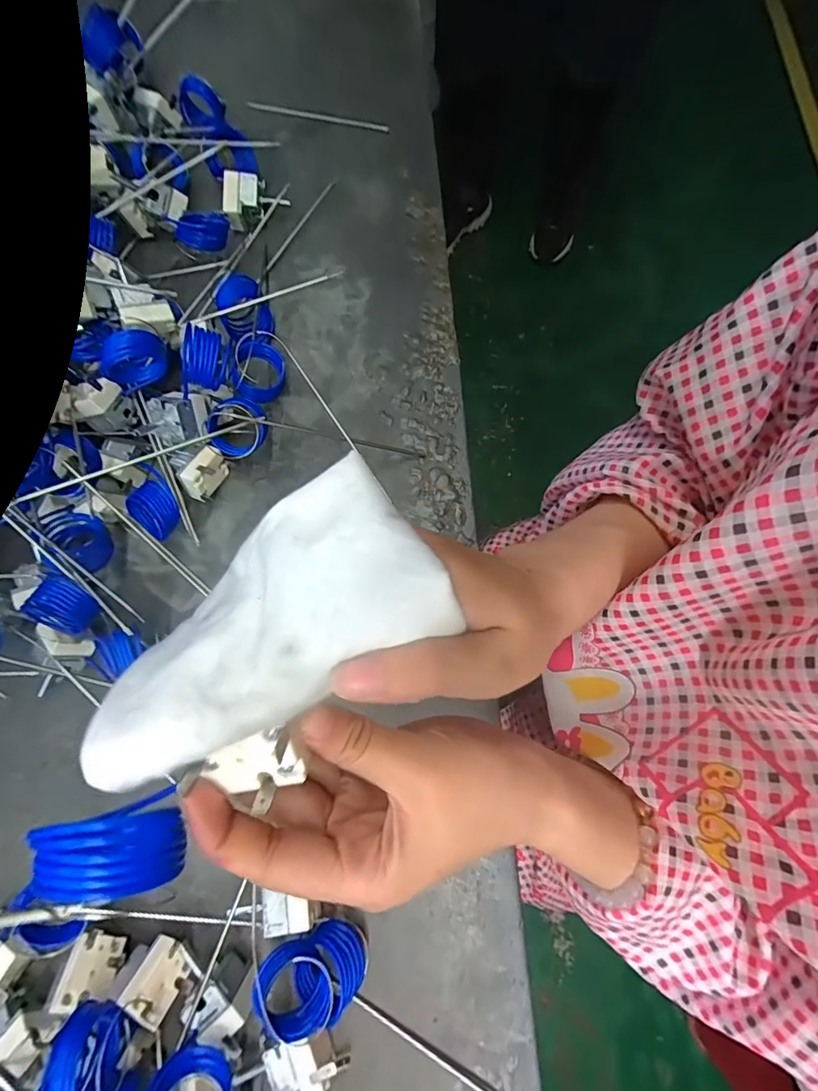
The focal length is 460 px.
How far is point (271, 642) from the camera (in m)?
0.135
